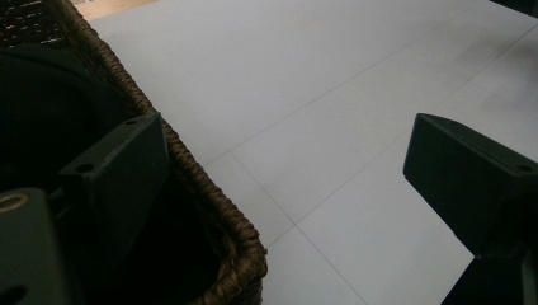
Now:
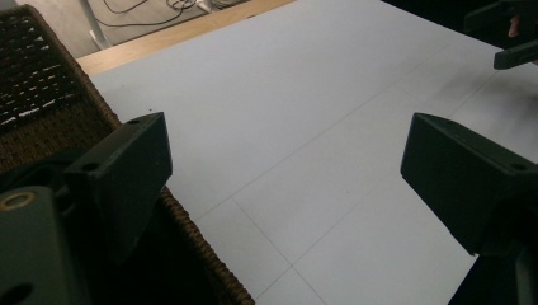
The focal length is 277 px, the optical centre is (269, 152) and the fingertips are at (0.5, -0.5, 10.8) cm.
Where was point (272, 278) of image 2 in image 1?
[274, 236]
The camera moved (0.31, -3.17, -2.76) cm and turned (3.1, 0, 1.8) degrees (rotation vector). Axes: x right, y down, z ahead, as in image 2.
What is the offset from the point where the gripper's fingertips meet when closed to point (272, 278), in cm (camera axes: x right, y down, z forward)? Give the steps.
In image 1: (274, 236)
Lens distortion: small
Without the rotation = (274, 236) rotated by (-3.1, 0, -1.8) degrees = (277, 252)
Disparity in y = 252 − 278 = -26 px
Pixels from centre = 252 − 152 = 100 px
Depth = (focal length × move down − pixels from centre × move ahead) / disparity = (277 × (-3.17) − 100 × (-2.76)) / (-26) = (-878.09 − (-276)) / (-26) = -602.09 / (-26) = 23.2 cm
Right of the camera = (x − centre x) × depth / focal length = (272 − 269) × 23.2 / 277 = 0.3 cm
Down from the camera = (y − centre y) × depth / focal length = (278 − 152) × 23.2 / 277 = 10.6 cm
From the fingertips = (right, down, depth) − fingertips = (0.3, 10.6, 23.2) − (0.5, -0.5, 10.8) = (-0.2, 11.1, 12.4) cm
Between the fingers? no
